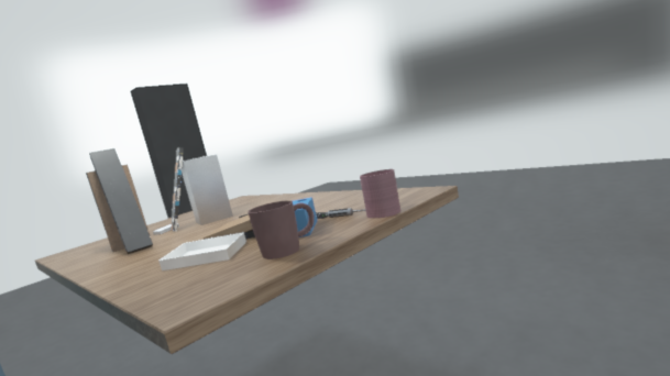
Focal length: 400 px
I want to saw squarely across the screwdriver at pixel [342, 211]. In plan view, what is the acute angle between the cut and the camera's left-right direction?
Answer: 67°.
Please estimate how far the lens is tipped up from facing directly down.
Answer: 82°.
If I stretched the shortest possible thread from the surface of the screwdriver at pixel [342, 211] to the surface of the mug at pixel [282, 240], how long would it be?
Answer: 143 millimetres.
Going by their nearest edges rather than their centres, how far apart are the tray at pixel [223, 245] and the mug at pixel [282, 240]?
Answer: 63 millimetres.
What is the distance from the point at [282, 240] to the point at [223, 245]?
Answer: 214 millimetres.
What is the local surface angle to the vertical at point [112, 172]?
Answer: 23°.
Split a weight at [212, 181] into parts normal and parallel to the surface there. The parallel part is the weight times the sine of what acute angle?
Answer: 90°.
